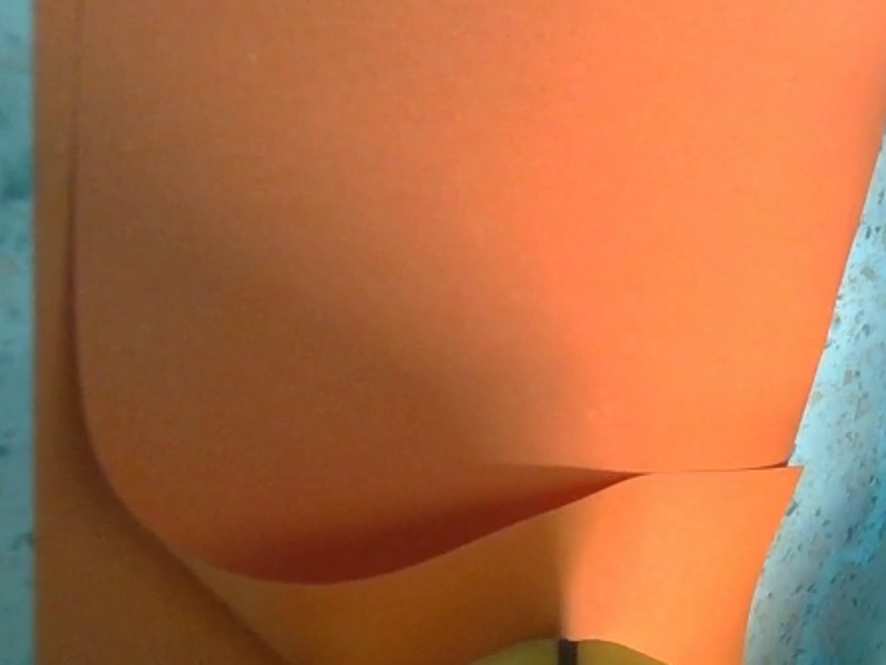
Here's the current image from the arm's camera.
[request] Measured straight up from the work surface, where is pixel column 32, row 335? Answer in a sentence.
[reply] It's 0 mm up.
